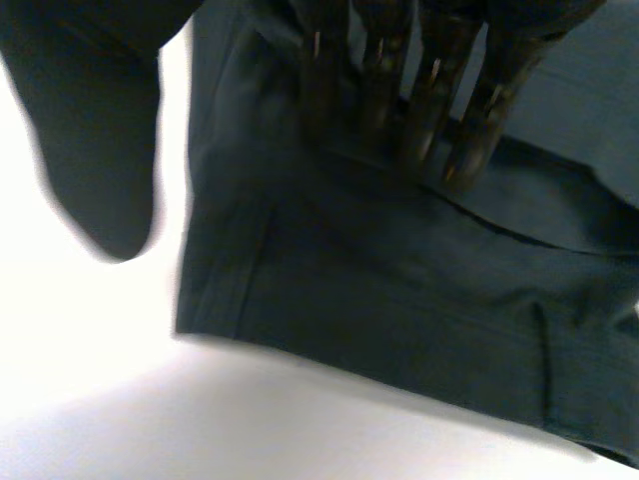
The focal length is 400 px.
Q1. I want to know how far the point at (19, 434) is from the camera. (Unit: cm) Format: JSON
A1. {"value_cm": 27.3}

